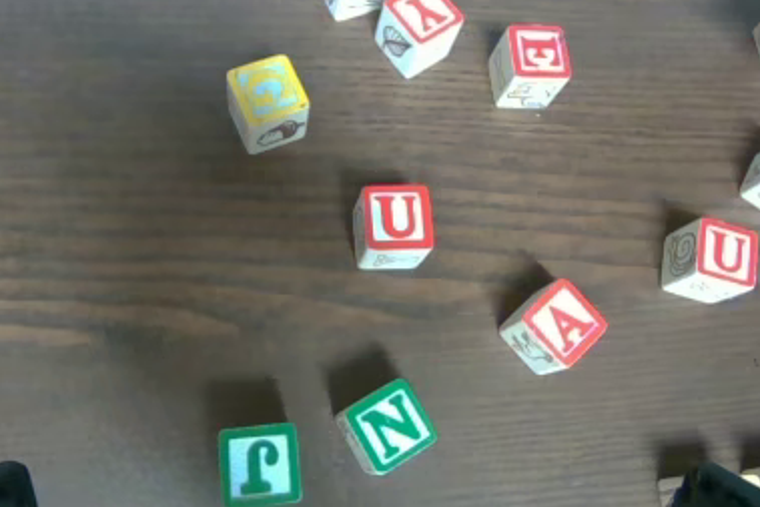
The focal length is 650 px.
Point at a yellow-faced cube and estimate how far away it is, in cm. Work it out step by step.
Location: (267, 91)
Edges: (254, 62), (281, 143)
Size in pixels = sqrt((281 - 254)^2 + (143 - 62)^2) = 85 px
Actual size ≈ 3.9 cm
Depth = focal length * actual size / size in pixels = 650 * 3.9 / 85 = 29.8 cm
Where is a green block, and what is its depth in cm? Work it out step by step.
Location: (257, 447)
Edges: (257, 427), (263, 505)
Size in pixels = sqrt((263 - 257)^2 + (505 - 427)^2) = 78 px
Actual size ≈ 2.9 cm
Depth = focal length * actual size / size in pixels = 650 * 2.9 / 78 = 24.2 cm
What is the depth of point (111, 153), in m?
0.310
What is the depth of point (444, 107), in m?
0.342
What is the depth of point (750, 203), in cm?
35.2
